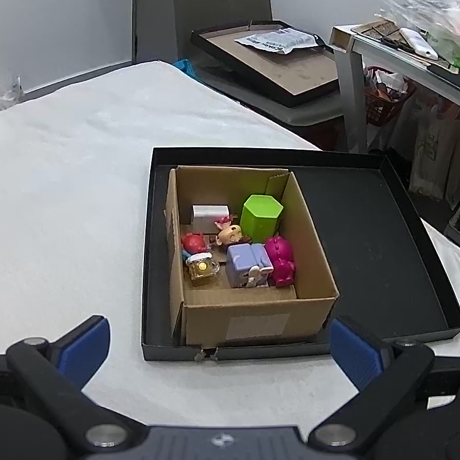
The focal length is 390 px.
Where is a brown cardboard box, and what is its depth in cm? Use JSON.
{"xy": [257, 319], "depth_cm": 36.3}
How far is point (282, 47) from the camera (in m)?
0.985
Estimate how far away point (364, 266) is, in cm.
52.5
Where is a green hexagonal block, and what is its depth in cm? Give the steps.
Location: (261, 214)
Edges: (241, 213), (278, 223)
Size in the image = sqrt((278 - 241)^2 + (223 - 213)^2) = 38 px
Real size ≈ 4.9 cm
Distance = focal length * real size / size in the image = 390 * 4.9 / 38 = 50.3 cm
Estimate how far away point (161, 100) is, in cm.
79.9
